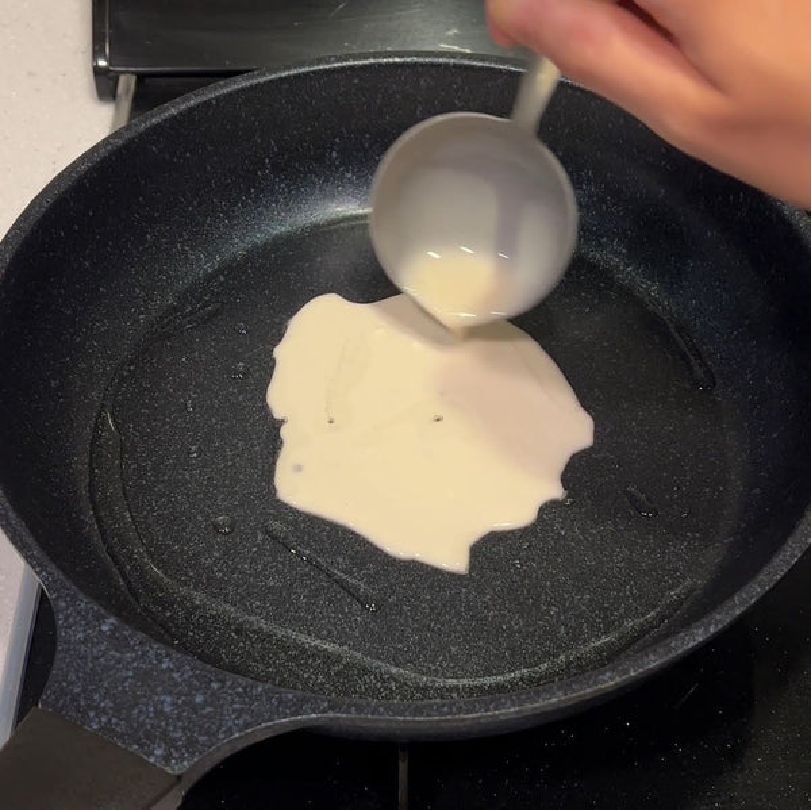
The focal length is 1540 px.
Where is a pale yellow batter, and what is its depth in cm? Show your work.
Position in the image: (419, 427)
Edges: (268, 390), (565, 463)
Size in pixels = sqrt((565 - 268)**2 + (463 - 390)**2) = 306 px
True size ~ 10.7 cm
Distance = focal length * true size / size in pixels = 1540 * 10.7 / 306 = 53.8 cm
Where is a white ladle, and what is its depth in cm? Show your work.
Position in the image: (481, 195)
Edges: (371, 217), (568, 181)
Size in pixels = sqrt((568 - 371)**2 + (217 - 181)**2) = 200 px
True size ~ 7.2 cm
Distance = focal length * true size / size in pixels = 1540 * 7.2 / 200 = 55.4 cm
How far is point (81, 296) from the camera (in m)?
0.561
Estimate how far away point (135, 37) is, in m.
0.612
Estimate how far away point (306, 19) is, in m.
0.625
